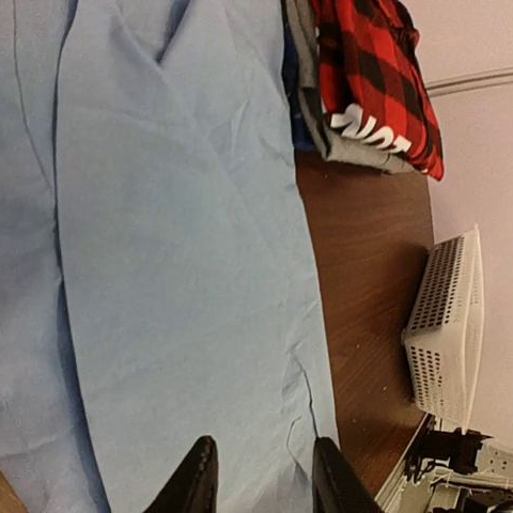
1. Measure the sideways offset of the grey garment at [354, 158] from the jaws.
3.0 inches to the right
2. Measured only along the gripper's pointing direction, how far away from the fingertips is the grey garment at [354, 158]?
9.5 inches
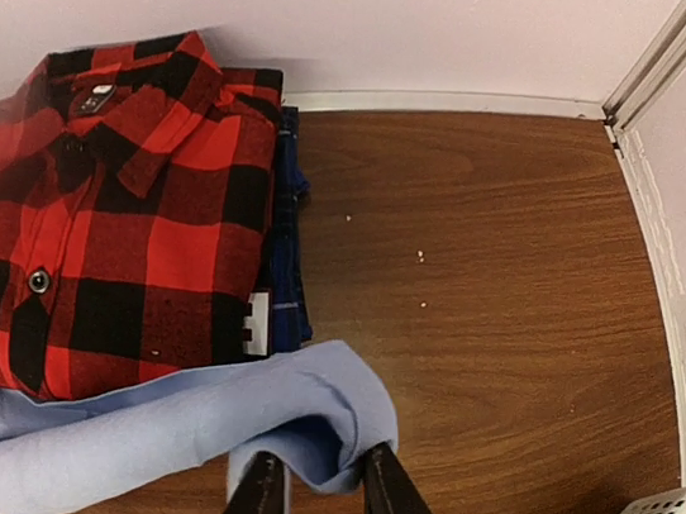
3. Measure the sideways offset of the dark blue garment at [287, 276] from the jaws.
0.8 inches to the left
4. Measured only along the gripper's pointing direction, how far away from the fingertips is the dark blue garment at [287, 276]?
6.5 inches
